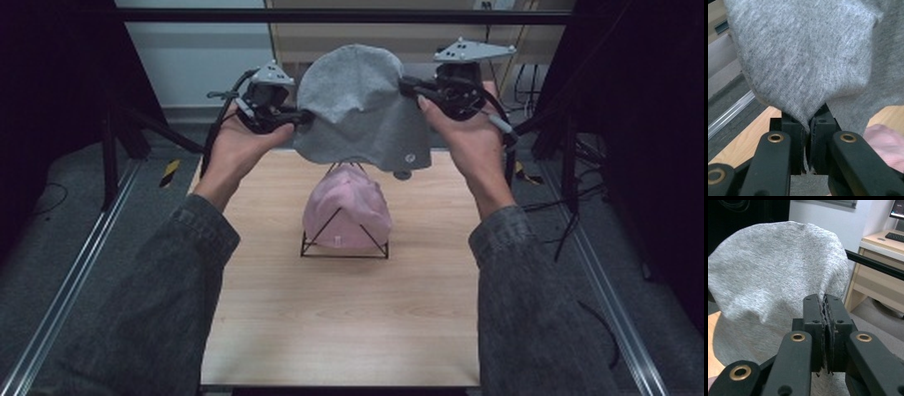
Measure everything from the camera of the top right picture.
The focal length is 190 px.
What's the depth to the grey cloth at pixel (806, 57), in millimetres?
88 mm

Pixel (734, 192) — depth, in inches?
2.2 in

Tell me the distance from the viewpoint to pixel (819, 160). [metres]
0.086 m

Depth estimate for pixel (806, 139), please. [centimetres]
9.3 cm

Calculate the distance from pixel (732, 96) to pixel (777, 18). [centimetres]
135.8 cm

